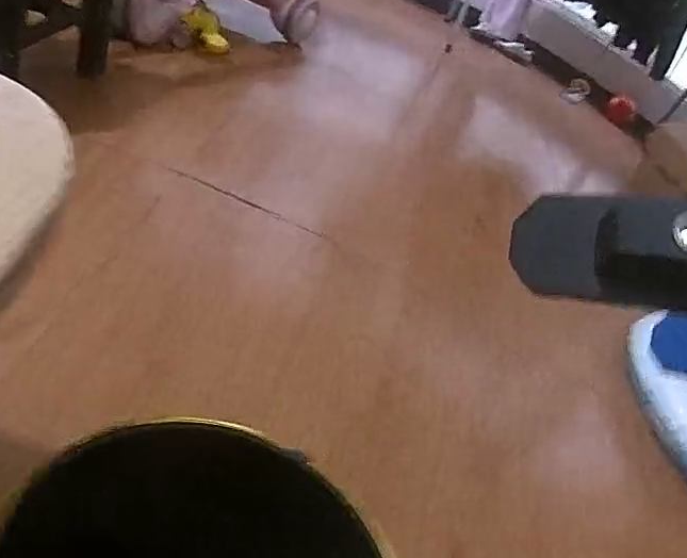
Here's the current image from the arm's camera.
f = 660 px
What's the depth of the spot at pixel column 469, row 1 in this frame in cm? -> 292 centimetres
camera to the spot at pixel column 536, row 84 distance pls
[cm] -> 277 centimetres
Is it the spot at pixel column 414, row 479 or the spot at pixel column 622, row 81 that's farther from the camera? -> the spot at pixel column 622, row 81
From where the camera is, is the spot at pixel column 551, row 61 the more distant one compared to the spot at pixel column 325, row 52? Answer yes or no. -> yes
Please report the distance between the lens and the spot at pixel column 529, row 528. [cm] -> 81 centimetres
